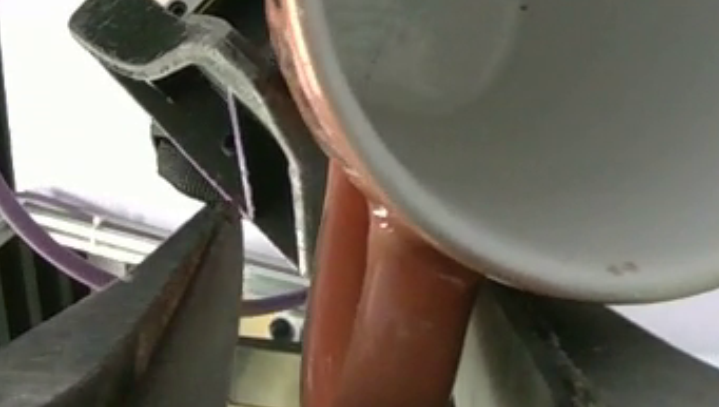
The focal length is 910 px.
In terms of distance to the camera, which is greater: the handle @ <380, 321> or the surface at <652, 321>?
surface at <652, 321>
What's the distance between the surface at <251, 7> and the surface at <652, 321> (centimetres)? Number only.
65.2
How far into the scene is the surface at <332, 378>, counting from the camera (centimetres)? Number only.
11.6
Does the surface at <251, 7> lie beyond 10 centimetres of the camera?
Yes.
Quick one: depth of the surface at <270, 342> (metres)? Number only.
0.820
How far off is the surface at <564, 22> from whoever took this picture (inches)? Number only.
5.4
